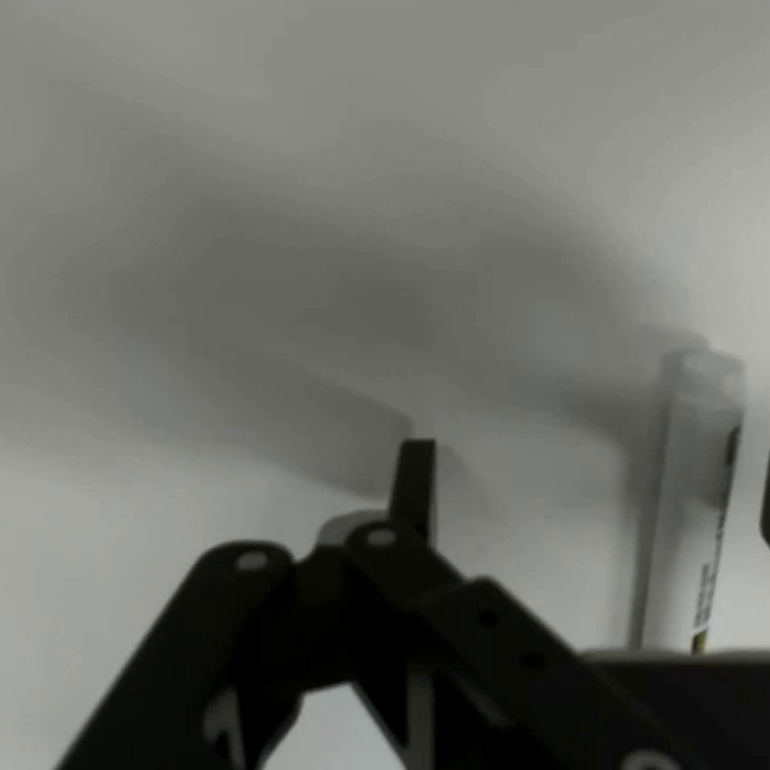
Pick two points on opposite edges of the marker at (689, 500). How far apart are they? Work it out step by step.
Real span ≈ 1.6 cm
Edges: (657, 496), (728, 505)
Span in the image = sqrt((728 - 657)^2 + (505 - 496)^2) = 72 px
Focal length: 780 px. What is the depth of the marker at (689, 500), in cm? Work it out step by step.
Depth = focal length * real span / span in the image = 780 * 1.6 / 72 = 17.3 cm
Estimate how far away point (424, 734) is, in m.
0.10
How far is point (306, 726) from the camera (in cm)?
20.1
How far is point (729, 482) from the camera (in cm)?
18.1
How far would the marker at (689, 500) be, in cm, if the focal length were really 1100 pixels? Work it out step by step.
Depth = focal length * real span / span in the image = 1100 * 1.6 / 72 = 24.4 cm
